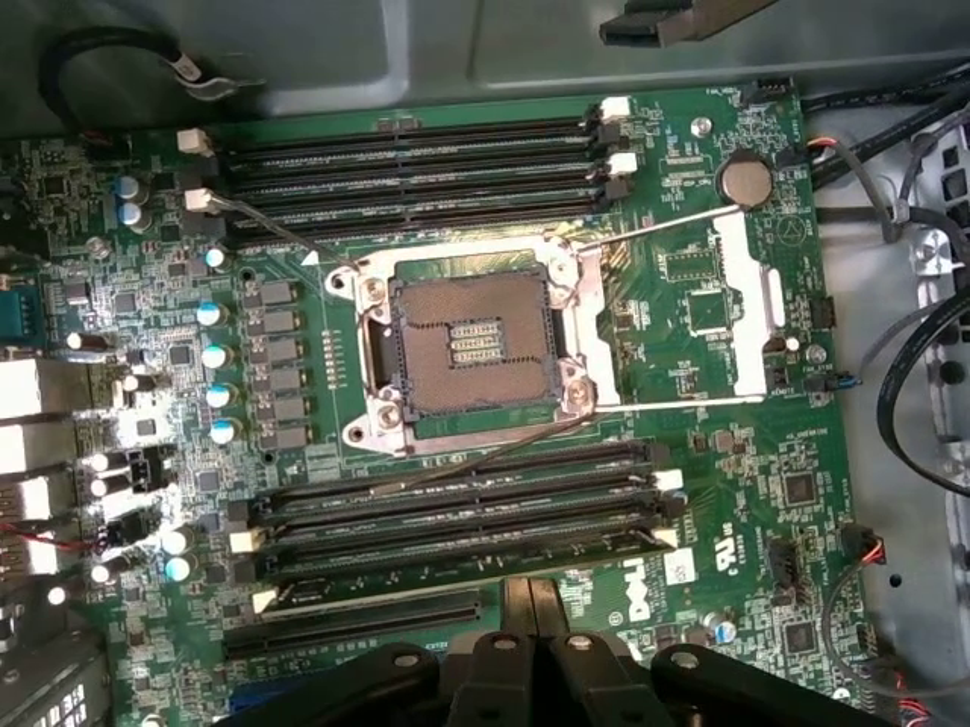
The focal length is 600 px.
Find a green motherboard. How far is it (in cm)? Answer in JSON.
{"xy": [291, 324], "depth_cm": 21.3}
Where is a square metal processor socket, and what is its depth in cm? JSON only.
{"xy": [476, 341], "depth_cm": 22.5}
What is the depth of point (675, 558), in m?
0.23
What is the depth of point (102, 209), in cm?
21.4
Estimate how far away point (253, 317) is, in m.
0.22
